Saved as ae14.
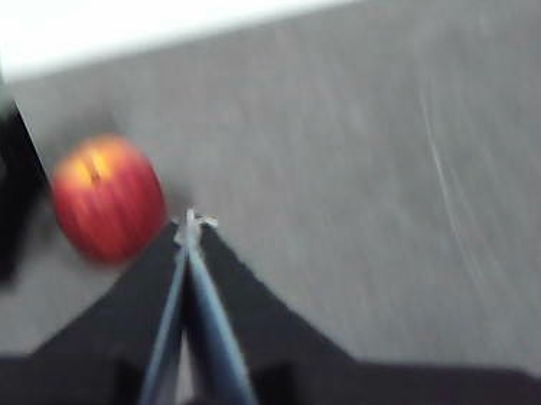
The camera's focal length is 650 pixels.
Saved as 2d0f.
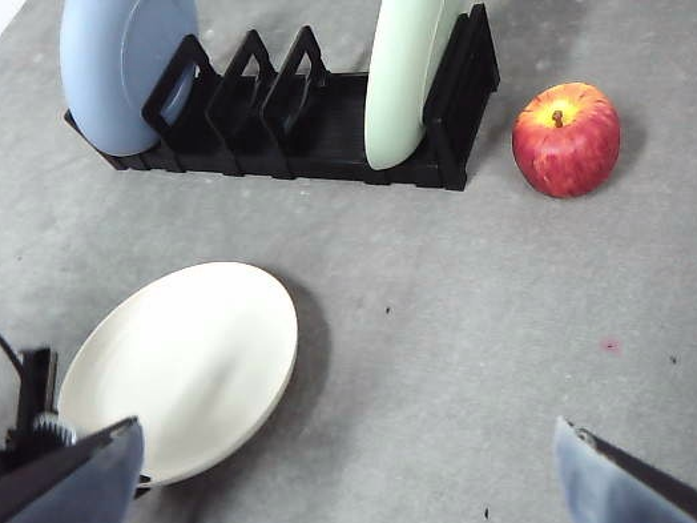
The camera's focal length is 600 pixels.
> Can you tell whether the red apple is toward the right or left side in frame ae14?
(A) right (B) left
B
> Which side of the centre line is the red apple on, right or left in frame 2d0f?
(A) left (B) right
B
